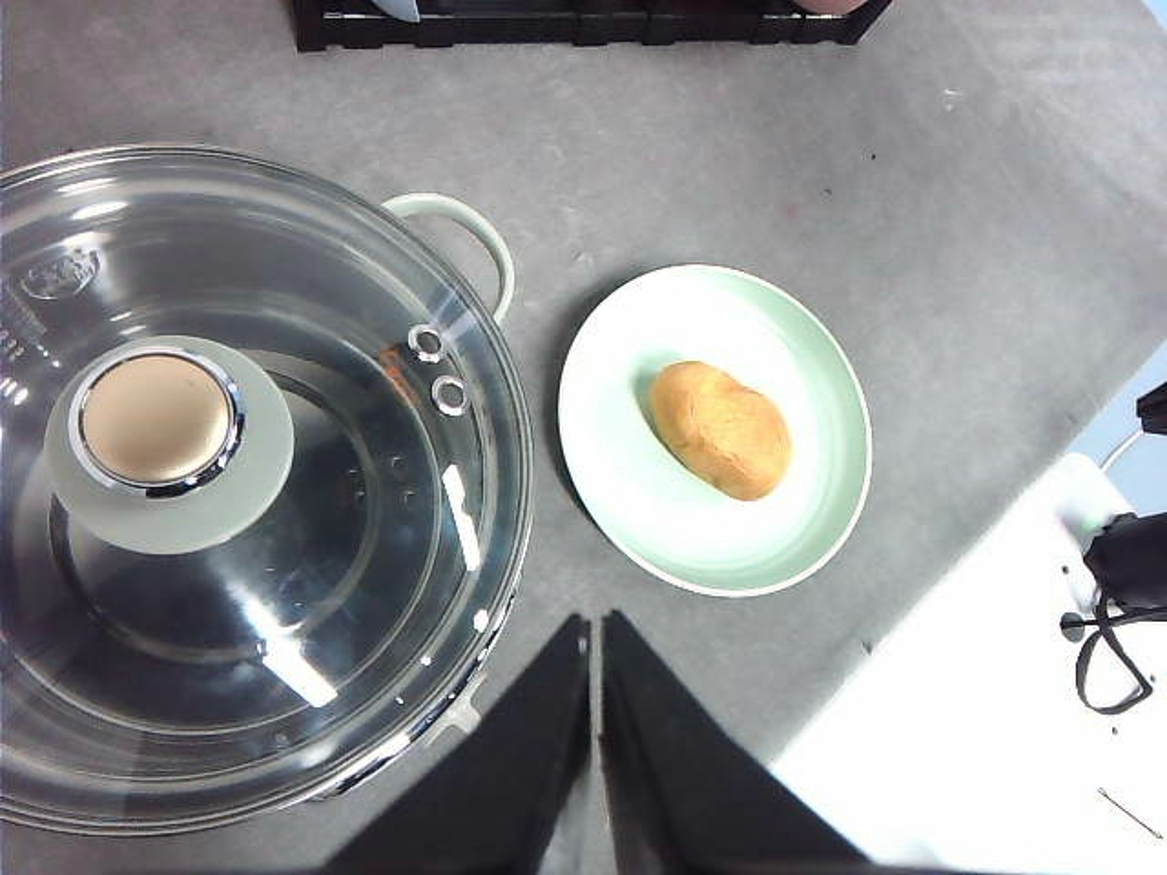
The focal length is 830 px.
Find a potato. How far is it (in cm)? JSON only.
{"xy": [726, 432], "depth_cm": 45.9}
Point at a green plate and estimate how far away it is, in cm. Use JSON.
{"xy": [706, 542], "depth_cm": 49.3}
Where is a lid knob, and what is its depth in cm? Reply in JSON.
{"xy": [155, 414], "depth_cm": 24.1}
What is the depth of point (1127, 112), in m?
0.713
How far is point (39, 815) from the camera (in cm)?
25.6
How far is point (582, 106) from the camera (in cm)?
55.1
